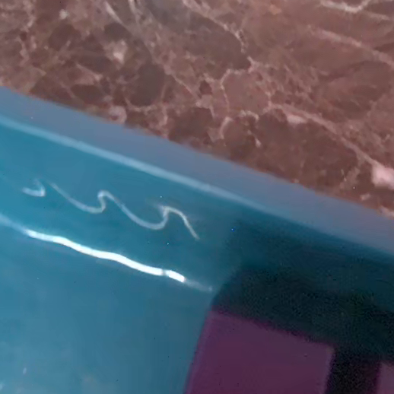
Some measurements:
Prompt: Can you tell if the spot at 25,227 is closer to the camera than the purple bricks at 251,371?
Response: nope

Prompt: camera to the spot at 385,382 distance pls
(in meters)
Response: Depth: 0.11 m.

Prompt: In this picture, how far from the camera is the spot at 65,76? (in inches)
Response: Maybe 6 in.

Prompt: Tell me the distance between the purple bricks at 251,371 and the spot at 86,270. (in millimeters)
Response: Looks like 55 mm.

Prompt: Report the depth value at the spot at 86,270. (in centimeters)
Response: Roughly 14 cm from the viewpoint.

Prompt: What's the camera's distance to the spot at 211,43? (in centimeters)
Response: I'd say 16 cm.

